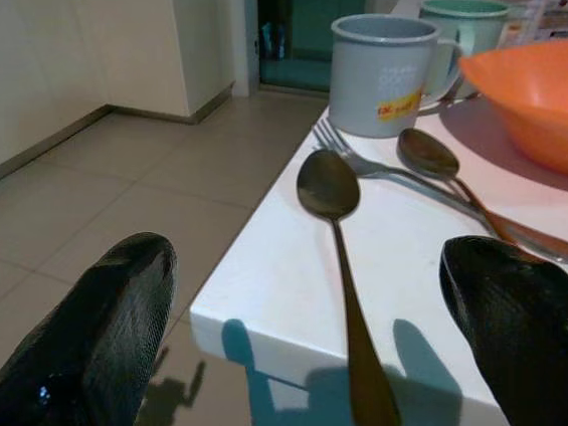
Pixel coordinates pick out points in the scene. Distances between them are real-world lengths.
Could you work out the distance between point (x=430, y=401) and point (x=415, y=155)? Answer in a sentence.
The distance from point (x=430, y=401) to point (x=415, y=155) is 182 millimetres.
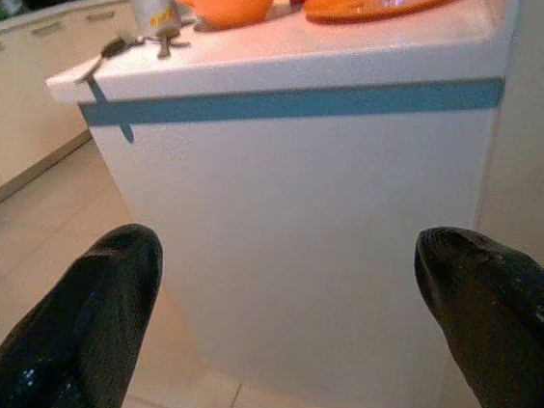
Could you work out the distance between point (x=178, y=84) and point (x=271, y=271)? Answer in a sentence.
The distance from point (x=178, y=84) to point (x=271, y=271) is 318 millimetres.
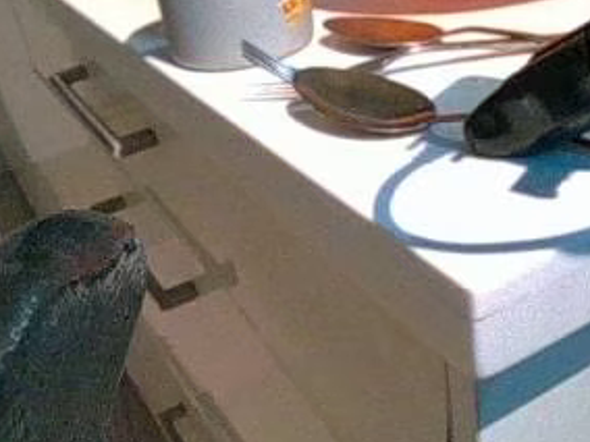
Could you work out the distance between point (x=420, y=57) and point (x=437, y=88)? Answer in a sentence.
The distance from point (x=420, y=57) to point (x=437, y=88) is 38 millimetres.
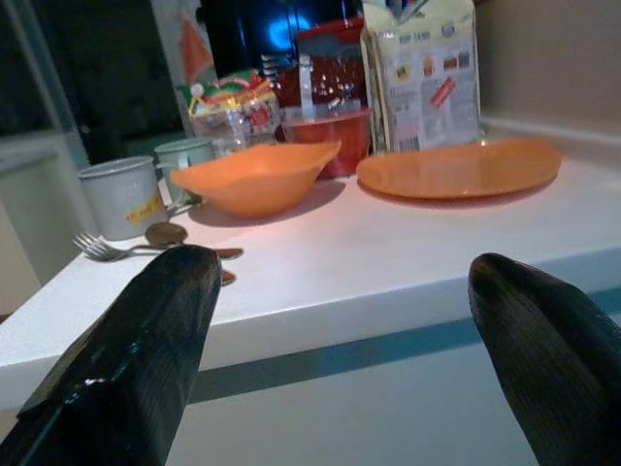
Could you work out the distance between point (x=111, y=276) and point (x=286, y=426)? Answer in a sentence.
The distance from point (x=111, y=276) to point (x=286, y=426) is 201 millimetres.
